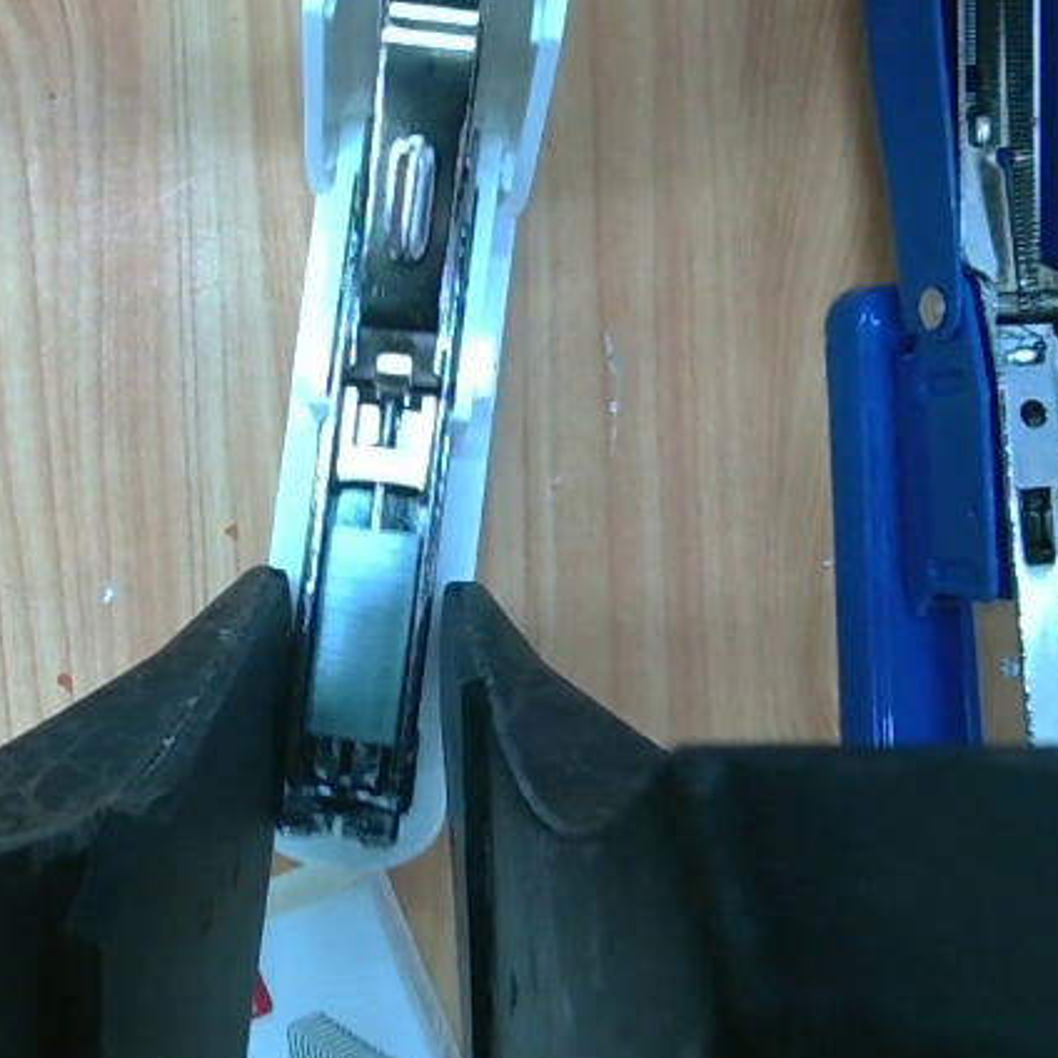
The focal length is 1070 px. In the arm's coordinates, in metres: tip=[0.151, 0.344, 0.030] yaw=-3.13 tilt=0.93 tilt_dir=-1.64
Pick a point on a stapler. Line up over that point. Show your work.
Stapler: pixel (971, 353)
Where the gripper would land: (363, 599)
Error right in the image ~ 0.082 m
Error up in the image ~ 0.033 m
Image right, in the arm's axes = (cos(yaw), sin(yaw)) = (cos(-3.13), sin(-3.13)) = (-1.000, -0.012)
Image up, in the arm's axes = (-sin(yaw), cos(yaw)) = (0.012, -1.000)
Move = error right * image right + error up * image up = 0.082 * (-1.000, -0.012) + 0.033 * (0.012, -1.000) = (-0.082, -0.034) m
Target = tip + move = (0.151, 0.344) + (-0.082, -0.034) = (0.069, 0.310) m
Length of the move = sqrt((-0.082)**2 + (-0.034)**2) = 0.089 m
Lined up already (within 0.02 m)? 0.089 >= 0.02, so no
